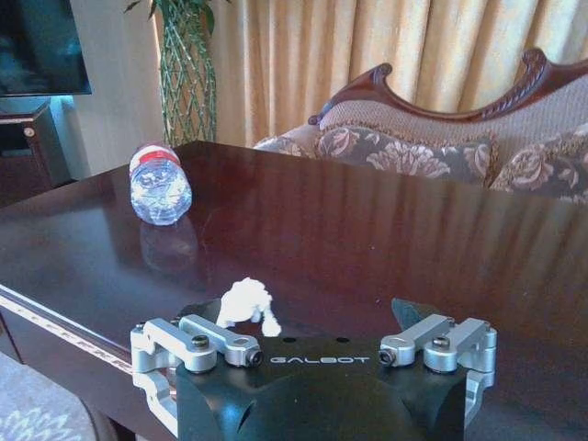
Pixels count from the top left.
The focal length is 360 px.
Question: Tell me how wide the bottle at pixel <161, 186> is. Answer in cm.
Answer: Approx. 6.4 cm.

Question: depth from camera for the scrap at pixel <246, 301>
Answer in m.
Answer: Approx. 0.260 m.

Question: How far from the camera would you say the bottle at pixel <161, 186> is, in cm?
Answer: Approx. 39.9 cm.

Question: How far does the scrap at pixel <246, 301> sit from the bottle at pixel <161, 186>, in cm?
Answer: Approx. 20.3 cm.

